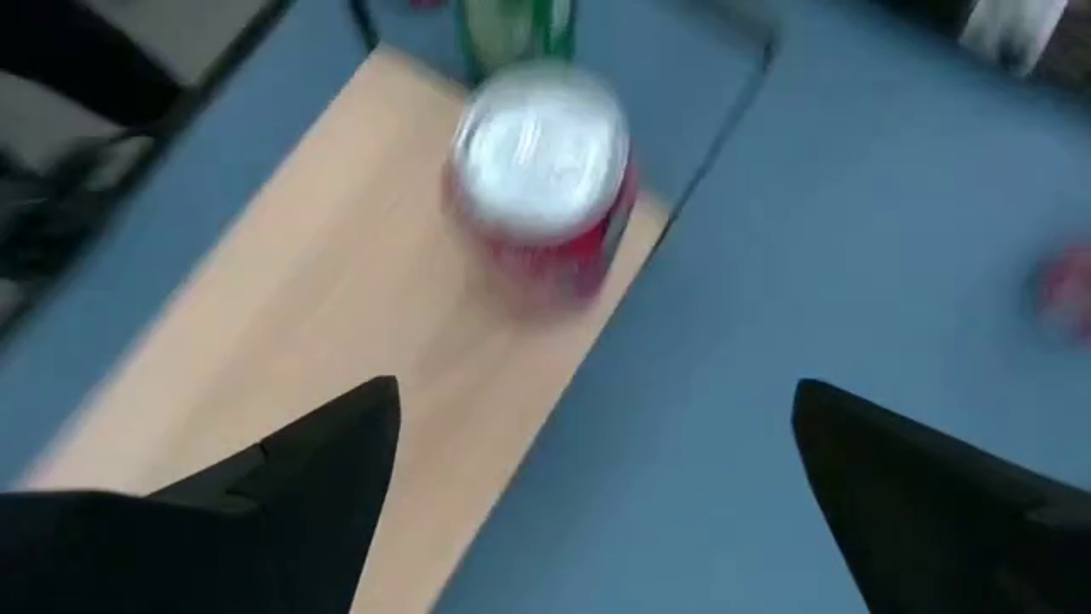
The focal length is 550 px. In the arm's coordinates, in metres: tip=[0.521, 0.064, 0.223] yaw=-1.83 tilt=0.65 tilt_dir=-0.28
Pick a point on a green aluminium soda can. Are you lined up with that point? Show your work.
Green aluminium soda can: at (517, 31)
Spot straight below the gripper: (566, 449)
Gap right in the image ≈ -0.028 m
Gap up in the image ≈ 0.194 m
Image right, in the arm's axes = (cos(yaw), sin(yaw)) = (cos(-1.83), sin(-1.83)) = (-0.256, -0.967)
Image up, in the arm's axes = (-sin(yaw), cos(yaw)) = (0.967, -0.256)
Move = gap right × image right + gap up × image up = -0.028 × (-0.256, -0.967) + 0.194 × (0.967, -0.256) = (0.195, -0.023) m
Goal = tip + move = (0.521, 0.064) + (0.195, -0.023) = (0.716, 0.041) m
Distance to move = √(0.195² + (-0.023)²) = 0.196 m
Lined up (within 0.02 m)? 0.196 ≥ 0.02, so no
